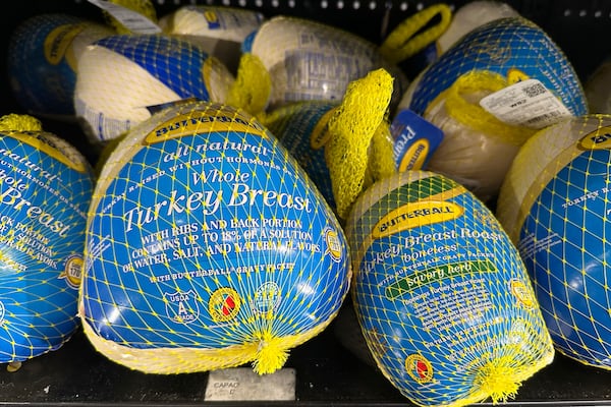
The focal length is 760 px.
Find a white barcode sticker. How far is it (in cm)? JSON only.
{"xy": [525, 105], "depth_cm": 76.5}
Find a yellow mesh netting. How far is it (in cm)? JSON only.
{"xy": [355, 135], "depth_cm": 71.4}
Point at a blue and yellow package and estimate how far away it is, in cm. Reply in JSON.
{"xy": [208, 246], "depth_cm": 60.1}
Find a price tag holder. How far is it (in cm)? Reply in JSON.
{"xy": [251, 385], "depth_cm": 67.8}
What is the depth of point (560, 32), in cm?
98.1
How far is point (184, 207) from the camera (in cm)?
61.0
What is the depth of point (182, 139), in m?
0.647
